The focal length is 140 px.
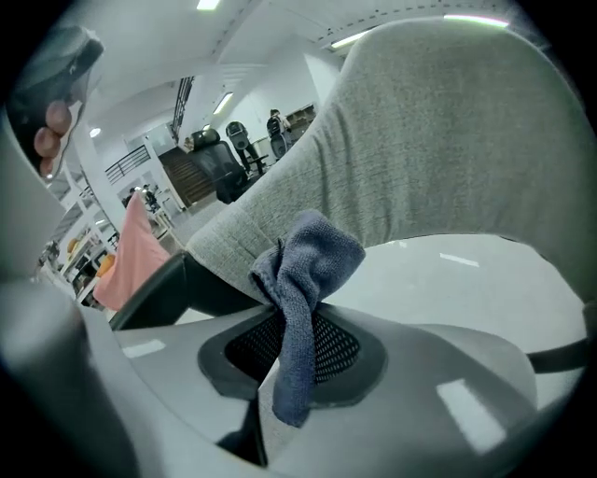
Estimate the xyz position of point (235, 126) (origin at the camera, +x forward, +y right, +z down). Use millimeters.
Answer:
(2360, -1235, -2217)

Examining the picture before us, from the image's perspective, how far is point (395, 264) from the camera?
64.2 cm

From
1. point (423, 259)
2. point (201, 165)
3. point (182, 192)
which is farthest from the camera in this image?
point (182, 192)

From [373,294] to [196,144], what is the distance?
6.035 ft

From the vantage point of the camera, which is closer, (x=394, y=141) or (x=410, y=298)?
(x=394, y=141)

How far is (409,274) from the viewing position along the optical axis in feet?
1.912

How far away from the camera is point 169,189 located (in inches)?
116.16

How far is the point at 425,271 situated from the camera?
21.74 inches

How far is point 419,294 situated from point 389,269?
0.628ft

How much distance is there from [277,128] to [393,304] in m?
2.877

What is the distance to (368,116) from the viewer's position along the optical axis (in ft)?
0.310

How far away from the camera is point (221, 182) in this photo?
3.551 feet

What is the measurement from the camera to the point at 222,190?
1.159 m

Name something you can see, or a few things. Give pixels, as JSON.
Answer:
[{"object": "cloth", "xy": [303, 272]}]

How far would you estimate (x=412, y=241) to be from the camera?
0.693 meters

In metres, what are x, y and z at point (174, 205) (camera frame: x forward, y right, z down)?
(3.200, -3.371, -0.795)

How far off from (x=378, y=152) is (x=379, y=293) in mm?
673

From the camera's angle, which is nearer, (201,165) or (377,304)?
(377,304)
